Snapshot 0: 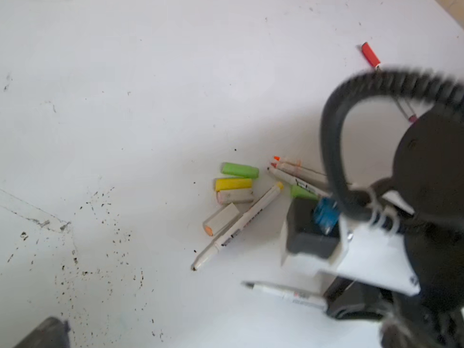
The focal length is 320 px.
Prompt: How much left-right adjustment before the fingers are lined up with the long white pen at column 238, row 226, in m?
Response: Best guess: 0.014 meters right.

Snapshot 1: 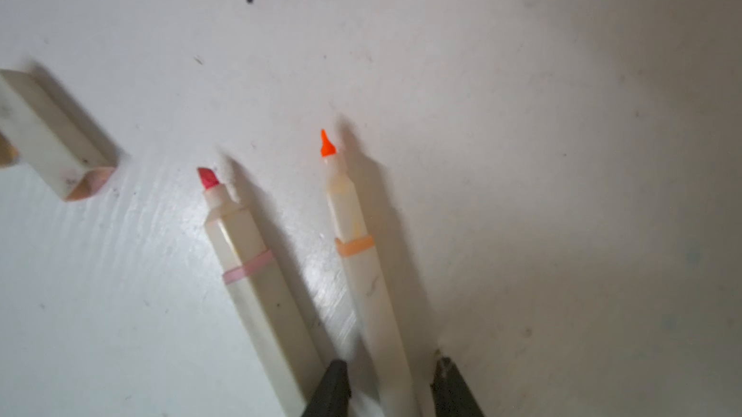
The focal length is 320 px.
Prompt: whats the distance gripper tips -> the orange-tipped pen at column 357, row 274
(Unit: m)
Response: Estimated at 0.032 meters.

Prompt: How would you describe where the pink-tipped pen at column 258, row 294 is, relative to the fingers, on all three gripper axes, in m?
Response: Move the gripper 0.035 meters left, 0.026 meters up and 0.005 meters forward.

